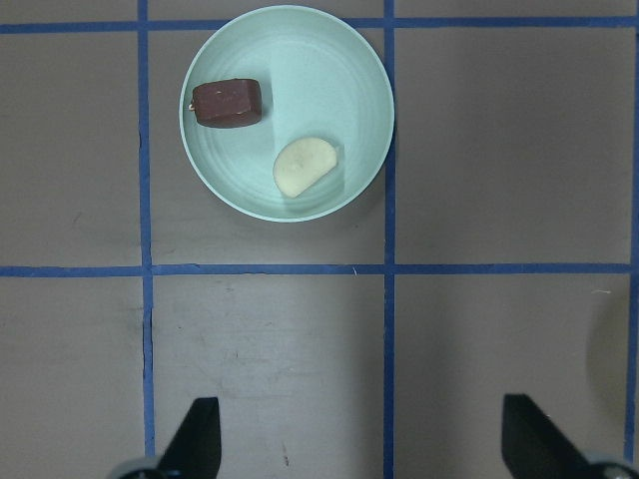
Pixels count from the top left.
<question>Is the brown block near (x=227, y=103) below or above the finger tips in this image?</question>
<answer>The brown block near (x=227, y=103) appears above the finger tips in the image.</answer>
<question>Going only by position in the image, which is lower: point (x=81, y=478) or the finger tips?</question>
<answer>Point (x=81, y=478) is lower in the image.</answer>
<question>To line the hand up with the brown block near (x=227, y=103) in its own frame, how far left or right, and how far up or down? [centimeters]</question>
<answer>Aligning the claw with the brown block near (x=227, y=103) in the tool frame takes 9.1 cm left and 14.7 cm up.</answer>
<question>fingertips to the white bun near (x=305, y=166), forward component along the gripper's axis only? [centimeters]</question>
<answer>Roughly 27.1 cm.</answer>
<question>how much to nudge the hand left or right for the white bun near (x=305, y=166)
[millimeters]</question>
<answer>That's 28 mm left.</answer>
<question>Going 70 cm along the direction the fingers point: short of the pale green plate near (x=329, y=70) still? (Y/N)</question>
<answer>N</answer>
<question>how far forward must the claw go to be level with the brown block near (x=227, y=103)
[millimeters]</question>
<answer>Approx. 235 mm.</answer>
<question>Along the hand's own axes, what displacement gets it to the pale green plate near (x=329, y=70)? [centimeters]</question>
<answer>The gripper should go 0.6 cm left, 18.4 cm up and 27.6 cm forward.</answer>
